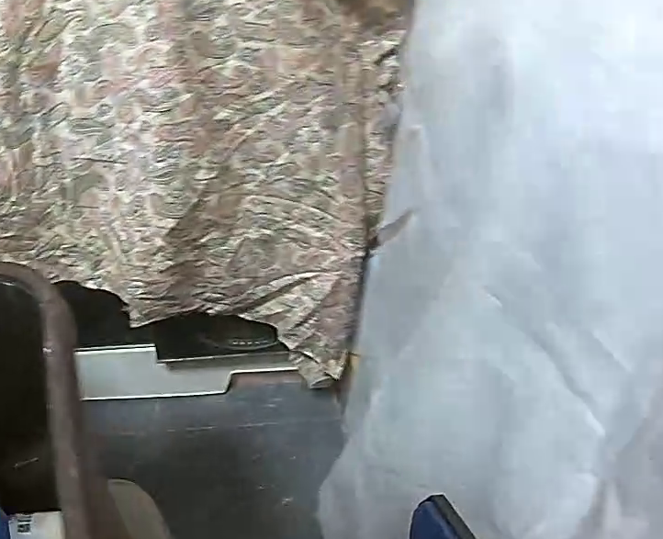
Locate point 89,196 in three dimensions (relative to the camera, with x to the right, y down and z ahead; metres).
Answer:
(-0.259, -0.086, 0.576)

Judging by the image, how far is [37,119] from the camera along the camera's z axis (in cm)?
51.0

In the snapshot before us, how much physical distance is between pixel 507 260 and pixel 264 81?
37.3cm

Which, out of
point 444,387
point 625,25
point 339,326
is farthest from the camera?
point 339,326

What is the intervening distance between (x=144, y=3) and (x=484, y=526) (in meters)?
0.498

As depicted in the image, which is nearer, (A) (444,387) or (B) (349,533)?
(A) (444,387)

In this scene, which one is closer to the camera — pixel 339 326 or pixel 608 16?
pixel 608 16

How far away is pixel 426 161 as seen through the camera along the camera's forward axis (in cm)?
35.5

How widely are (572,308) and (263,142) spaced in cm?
42.5

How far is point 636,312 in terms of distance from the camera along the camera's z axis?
0.197 meters

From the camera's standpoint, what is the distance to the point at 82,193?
57.2cm

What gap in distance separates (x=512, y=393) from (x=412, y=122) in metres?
0.204

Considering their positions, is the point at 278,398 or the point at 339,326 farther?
the point at 278,398

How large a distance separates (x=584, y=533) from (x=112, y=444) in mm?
751

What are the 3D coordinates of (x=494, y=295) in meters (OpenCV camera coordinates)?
(0.081, 0.011, 0.271)

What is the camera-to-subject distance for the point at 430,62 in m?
0.336

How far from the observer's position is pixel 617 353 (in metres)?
0.208

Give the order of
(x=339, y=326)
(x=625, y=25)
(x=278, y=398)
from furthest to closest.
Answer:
(x=278, y=398), (x=339, y=326), (x=625, y=25)

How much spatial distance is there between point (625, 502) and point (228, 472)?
67.8 centimetres

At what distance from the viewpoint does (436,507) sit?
0.346 feet

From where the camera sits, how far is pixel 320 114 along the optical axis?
58.2 cm

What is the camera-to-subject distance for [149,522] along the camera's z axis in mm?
491

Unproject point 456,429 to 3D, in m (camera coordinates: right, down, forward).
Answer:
(0.073, 0.087, 0.307)
